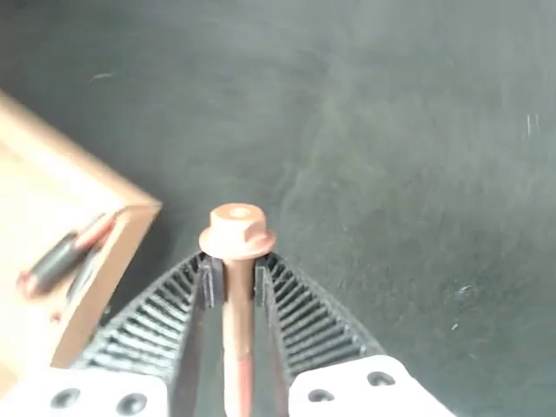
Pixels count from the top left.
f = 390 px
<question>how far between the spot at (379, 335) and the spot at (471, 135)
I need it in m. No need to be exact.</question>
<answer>0.11 m.</answer>
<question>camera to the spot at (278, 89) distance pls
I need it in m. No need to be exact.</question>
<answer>0.21 m.</answer>
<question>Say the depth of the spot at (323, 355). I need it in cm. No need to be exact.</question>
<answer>9 cm.</answer>
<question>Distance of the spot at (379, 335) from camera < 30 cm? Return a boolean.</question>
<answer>True</answer>
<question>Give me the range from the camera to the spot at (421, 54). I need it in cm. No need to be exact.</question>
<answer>20 cm.</answer>
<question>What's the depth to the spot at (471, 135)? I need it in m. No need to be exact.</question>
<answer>0.19 m.</answer>
